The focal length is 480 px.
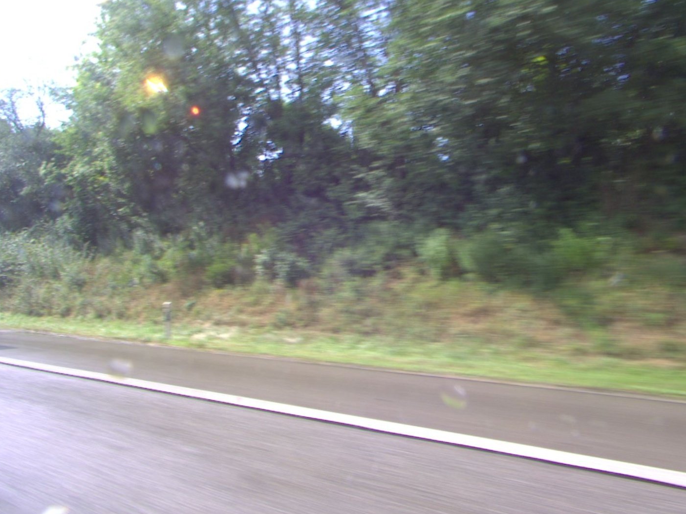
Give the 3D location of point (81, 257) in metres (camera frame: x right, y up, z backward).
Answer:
(-12.80, -0.02, -23.79)

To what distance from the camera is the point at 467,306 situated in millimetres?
11413

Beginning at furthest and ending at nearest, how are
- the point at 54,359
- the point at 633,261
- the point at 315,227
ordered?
the point at 315,227
the point at 633,261
the point at 54,359

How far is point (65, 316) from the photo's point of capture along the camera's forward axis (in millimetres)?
19848

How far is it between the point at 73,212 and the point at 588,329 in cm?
3025

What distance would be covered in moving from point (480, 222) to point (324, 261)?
5.18 m

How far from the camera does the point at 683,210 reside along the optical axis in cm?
1124

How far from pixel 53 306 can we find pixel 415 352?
17.7 metres

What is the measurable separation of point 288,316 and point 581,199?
8759 mm

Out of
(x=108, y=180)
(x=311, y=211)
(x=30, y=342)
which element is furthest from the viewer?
(x=108, y=180)

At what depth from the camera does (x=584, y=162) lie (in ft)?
46.1

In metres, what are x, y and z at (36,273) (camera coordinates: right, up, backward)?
(-14.96, -0.77, -23.78)

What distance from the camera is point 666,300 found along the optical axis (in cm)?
941

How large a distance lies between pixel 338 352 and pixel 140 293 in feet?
39.2

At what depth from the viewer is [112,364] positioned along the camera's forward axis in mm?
8795

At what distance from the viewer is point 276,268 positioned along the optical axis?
15754mm

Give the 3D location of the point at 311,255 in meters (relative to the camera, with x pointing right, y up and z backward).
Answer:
(-1.10, 0.05, -17.17)

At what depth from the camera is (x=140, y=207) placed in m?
25.4

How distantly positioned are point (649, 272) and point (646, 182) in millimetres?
3760

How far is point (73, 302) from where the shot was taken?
67.1ft

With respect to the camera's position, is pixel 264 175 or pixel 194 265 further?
pixel 264 175

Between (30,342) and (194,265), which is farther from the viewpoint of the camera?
(194,265)

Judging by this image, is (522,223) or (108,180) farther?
(108,180)
